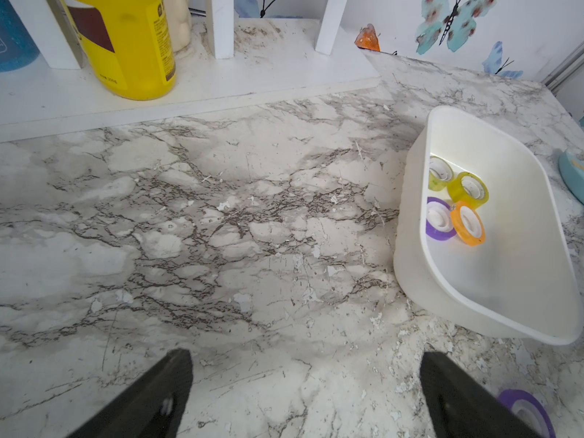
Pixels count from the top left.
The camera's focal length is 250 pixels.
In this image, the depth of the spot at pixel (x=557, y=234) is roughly 23.0 cm.
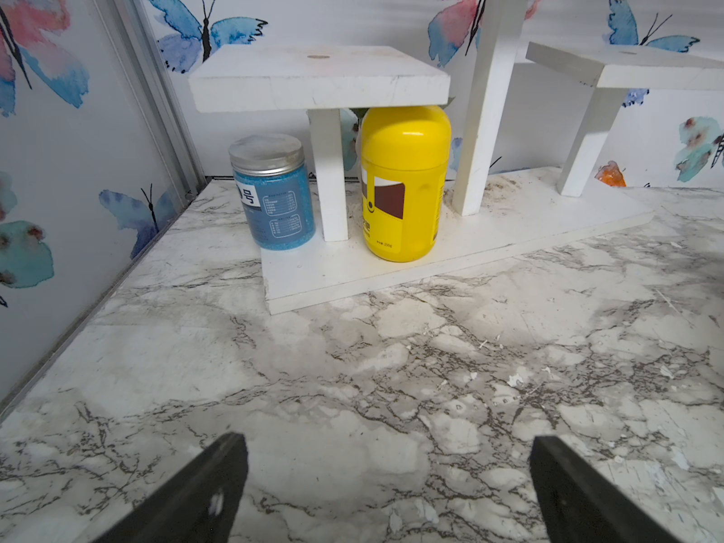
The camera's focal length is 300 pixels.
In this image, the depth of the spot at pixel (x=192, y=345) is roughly 24.5 cm.
